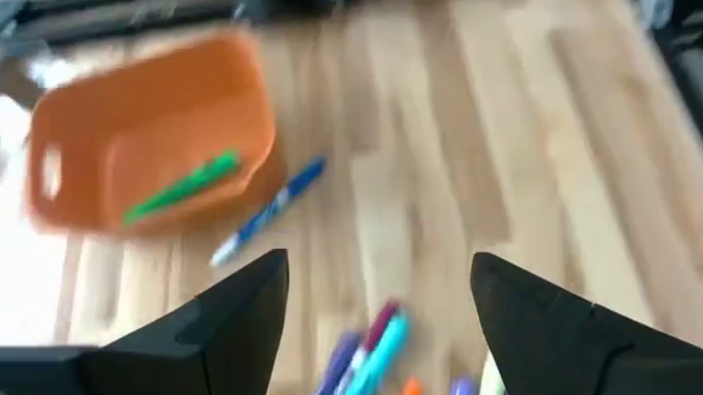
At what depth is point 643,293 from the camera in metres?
0.311

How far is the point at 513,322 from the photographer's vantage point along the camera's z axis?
85mm

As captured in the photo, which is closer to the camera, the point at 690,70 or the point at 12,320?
the point at 12,320

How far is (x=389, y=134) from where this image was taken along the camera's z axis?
15.33 inches

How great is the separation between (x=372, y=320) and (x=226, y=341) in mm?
277

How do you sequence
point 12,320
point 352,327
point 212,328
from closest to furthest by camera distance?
point 212,328 < point 352,327 < point 12,320

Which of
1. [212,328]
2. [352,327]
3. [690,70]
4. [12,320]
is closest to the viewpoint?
[212,328]

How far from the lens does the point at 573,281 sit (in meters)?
0.320

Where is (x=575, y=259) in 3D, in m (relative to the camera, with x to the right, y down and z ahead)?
(0.188, 0.051, 0.327)

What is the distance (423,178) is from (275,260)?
0.287 m

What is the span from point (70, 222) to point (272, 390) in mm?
221

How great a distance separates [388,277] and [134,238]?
0.236m

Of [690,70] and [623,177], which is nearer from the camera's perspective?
[623,177]

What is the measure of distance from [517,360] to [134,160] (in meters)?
0.416

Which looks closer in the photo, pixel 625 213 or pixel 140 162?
pixel 625 213

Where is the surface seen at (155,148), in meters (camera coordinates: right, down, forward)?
(-0.202, -0.051, 0.406)

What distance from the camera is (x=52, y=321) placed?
351 mm

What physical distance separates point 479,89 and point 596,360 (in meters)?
0.373

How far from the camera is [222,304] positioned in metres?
0.071

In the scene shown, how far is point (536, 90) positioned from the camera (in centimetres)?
39.1

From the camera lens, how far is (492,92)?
395mm

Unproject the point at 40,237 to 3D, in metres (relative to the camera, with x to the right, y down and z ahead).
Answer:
(-0.306, 0.039, 0.385)

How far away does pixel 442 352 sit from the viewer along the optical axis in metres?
0.311
